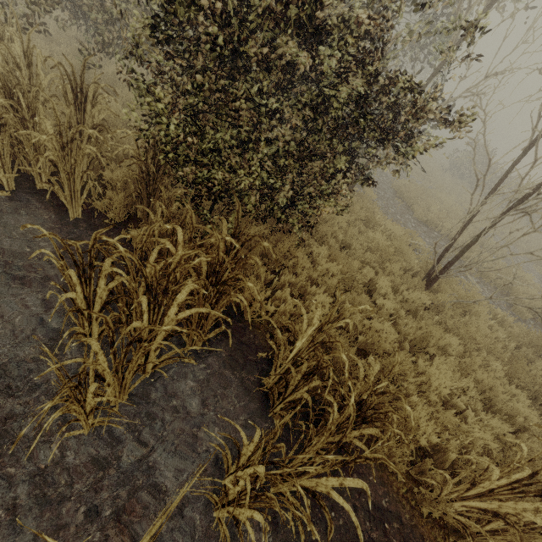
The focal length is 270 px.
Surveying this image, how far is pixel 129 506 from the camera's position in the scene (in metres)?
2.36

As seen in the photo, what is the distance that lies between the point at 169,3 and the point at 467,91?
8.40 meters

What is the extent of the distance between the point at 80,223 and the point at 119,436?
3229mm

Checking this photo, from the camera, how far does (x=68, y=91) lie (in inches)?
155

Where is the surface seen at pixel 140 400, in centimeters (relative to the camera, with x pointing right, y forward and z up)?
(-142, 294, -141)

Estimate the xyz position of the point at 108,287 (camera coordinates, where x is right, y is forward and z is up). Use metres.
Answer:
(-1.49, 2.49, -0.15)

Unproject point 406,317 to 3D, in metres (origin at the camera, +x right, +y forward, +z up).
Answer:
(2.76, 5.55, -0.94)

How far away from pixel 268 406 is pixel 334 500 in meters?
1.18

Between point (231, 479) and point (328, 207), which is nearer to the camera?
point (231, 479)

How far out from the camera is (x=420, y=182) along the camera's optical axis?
18344 mm

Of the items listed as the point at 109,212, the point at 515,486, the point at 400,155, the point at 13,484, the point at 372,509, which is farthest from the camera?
the point at 109,212

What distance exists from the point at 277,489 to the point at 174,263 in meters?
2.20

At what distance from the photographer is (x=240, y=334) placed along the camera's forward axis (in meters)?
4.02

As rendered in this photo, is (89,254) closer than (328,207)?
Yes

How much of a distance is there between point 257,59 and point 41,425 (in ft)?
13.7

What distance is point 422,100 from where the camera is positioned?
333cm

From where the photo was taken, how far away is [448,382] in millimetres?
4246

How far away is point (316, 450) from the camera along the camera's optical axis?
2.29 meters

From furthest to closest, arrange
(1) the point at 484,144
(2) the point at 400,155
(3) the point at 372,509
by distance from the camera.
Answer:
(1) the point at 484,144
(2) the point at 400,155
(3) the point at 372,509

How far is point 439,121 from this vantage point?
430 centimetres

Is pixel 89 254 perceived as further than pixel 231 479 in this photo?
No

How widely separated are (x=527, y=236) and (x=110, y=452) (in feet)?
74.0

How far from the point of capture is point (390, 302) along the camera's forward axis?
545cm
